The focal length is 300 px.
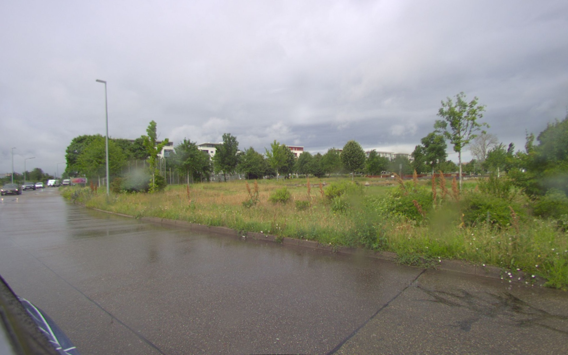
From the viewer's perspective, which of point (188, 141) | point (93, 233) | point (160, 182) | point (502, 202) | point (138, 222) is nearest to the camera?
point (502, 202)

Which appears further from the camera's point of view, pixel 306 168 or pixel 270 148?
pixel 306 168

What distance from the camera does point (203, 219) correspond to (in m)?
9.93

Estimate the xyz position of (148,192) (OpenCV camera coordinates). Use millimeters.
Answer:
(-10218, 1186, 23084)

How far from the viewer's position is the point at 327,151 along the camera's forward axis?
225ft

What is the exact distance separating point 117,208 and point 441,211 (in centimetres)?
1470

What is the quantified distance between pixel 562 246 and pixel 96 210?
65.2 feet

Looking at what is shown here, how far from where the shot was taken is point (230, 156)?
54070 millimetres

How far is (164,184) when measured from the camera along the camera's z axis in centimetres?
2681

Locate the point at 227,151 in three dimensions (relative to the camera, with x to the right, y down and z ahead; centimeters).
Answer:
(-950, -435, 5346)

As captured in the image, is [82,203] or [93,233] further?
[82,203]

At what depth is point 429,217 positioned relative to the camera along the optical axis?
6.86 meters

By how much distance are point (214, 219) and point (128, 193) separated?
1655cm

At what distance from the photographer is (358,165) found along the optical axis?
178 ft

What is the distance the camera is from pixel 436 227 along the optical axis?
672cm

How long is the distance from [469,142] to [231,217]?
14790 mm

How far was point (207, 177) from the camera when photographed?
73.4m

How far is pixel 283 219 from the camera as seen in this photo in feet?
26.3

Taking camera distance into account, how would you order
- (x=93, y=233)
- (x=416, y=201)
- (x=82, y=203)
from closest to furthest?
(x=416, y=201) → (x=93, y=233) → (x=82, y=203)

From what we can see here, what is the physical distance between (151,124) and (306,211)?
602 inches

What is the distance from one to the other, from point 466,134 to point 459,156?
1251 mm

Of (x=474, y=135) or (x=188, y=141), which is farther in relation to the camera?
(x=188, y=141)

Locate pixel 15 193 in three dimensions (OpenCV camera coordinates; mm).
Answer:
(-34716, 2176, 38738)
